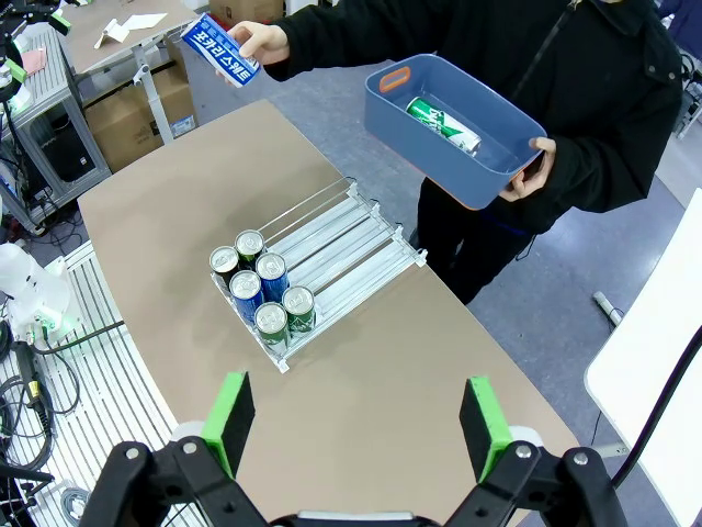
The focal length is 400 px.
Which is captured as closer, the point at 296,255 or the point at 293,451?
the point at 293,451

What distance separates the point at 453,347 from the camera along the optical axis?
29.79 inches

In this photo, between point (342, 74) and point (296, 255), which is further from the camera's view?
point (342, 74)

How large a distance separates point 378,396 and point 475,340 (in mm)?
230

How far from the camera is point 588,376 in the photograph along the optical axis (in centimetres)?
75.4

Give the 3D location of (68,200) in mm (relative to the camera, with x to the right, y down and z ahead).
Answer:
(-1490, -398, 1694)

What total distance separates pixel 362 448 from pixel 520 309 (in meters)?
1.44

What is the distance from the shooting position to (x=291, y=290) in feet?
2.09

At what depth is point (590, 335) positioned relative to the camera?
1.80m

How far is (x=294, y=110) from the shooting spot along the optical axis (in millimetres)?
2244

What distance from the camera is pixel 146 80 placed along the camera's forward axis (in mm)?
1522

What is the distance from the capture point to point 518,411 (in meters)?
0.71

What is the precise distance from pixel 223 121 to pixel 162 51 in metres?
1.60

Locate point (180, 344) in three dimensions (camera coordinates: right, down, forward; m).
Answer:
(-0.330, 0.134, 0.716)

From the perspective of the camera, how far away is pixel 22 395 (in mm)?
721

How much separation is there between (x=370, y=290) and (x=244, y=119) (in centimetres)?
59.5

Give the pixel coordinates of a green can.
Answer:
[442,124]

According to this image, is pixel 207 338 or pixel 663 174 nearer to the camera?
pixel 207 338
